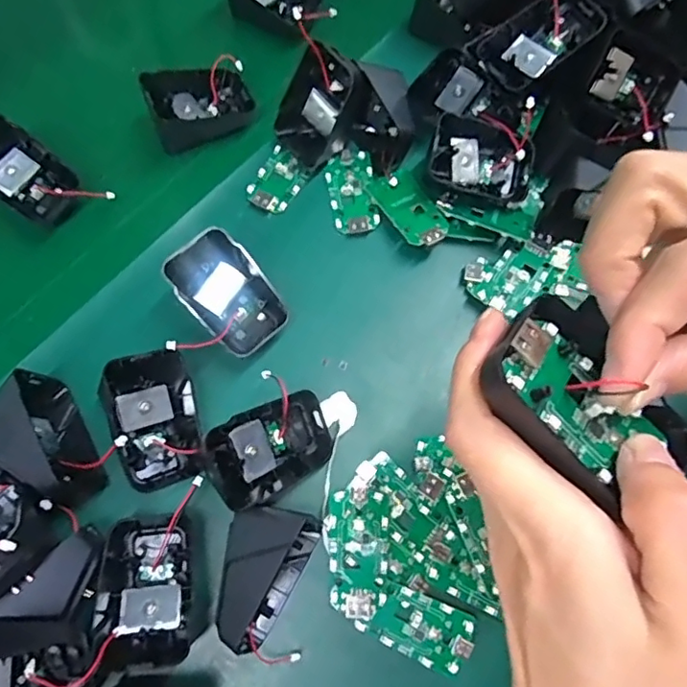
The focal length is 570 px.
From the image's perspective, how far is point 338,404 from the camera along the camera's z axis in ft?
1.075

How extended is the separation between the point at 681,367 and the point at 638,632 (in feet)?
0.240

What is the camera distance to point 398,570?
0.301m

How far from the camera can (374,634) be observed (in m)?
0.289

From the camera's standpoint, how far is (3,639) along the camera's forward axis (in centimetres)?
22.6

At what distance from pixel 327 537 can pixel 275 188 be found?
8.81 inches

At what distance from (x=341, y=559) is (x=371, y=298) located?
0.157 metres

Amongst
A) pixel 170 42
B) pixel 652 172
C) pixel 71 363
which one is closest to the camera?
pixel 652 172

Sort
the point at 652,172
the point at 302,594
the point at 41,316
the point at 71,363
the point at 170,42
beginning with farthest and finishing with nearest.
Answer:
the point at 170,42 → the point at 41,316 → the point at 71,363 → the point at 302,594 → the point at 652,172

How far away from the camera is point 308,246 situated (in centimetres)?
36.7

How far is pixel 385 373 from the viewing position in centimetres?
34.1

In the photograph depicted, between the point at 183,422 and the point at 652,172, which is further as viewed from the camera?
the point at 183,422

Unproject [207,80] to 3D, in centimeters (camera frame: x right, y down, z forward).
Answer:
(-9.3, -18.1, 39.4)

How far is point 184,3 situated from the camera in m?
0.866

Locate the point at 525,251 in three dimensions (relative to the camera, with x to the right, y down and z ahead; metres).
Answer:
(0.116, -0.059, 0.364)

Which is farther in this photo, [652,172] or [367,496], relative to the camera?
[367,496]

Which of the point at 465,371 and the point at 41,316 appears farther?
the point at 41,316

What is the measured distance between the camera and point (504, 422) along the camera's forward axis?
0.166 m

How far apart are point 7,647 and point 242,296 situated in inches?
7.99

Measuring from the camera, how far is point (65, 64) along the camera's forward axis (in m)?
0.870

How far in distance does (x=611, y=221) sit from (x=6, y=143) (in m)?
0.358

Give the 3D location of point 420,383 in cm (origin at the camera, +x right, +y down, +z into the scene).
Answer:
(4.6, 2.4, 34.1)

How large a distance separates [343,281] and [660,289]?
0.742ft
